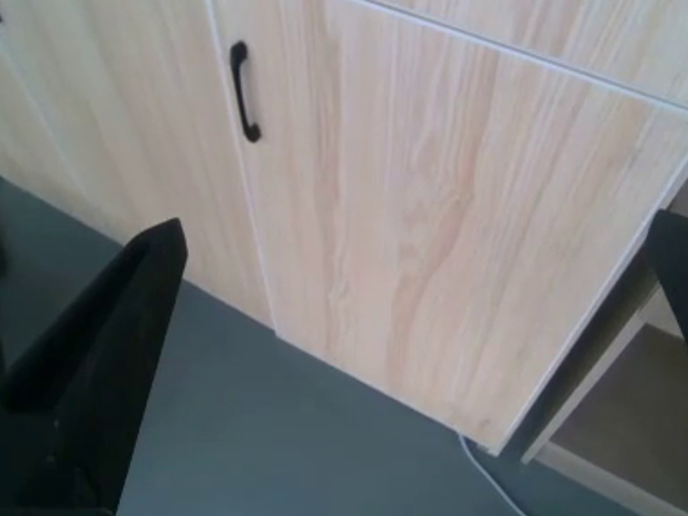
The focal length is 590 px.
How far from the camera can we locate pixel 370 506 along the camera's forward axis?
1005 millimetres

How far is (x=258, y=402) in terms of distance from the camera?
1.112 m

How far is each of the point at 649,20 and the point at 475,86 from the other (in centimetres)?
13.3

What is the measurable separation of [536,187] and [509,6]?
161mm

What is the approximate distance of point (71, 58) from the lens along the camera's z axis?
75.3 centimetres

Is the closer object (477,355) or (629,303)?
(629,303)

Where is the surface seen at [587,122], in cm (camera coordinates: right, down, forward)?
(17.9, -10.0, 43.3)

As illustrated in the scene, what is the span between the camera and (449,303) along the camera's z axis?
70.3 centimetres

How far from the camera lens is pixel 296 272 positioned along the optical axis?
2.822 feet

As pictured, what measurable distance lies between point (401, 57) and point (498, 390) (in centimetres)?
49.4

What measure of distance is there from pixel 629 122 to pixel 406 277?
0.341 meters

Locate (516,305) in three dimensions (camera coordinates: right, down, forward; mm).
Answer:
(187, 51, 638)

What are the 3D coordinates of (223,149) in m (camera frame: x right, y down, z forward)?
(-0.144, -0.130, 0.716)

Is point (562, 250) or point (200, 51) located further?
point (200, 51)

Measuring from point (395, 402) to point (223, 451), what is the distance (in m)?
0.323

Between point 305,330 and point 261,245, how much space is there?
7.99 inches

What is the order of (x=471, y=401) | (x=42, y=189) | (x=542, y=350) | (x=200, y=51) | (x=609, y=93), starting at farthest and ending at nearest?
(x=42, y=189) > (x=471, y=401) > (x=542, y=350) > (x=200, y=51) > (x=609, y=93)

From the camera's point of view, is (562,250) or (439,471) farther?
(439,471)

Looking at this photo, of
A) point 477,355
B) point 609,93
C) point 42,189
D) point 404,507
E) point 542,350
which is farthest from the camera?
point 42,189

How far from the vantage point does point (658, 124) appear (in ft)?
1.337

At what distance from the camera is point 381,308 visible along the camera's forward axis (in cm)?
80.0

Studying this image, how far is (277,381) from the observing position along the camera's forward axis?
113.8cm

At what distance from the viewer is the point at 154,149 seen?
0.815m
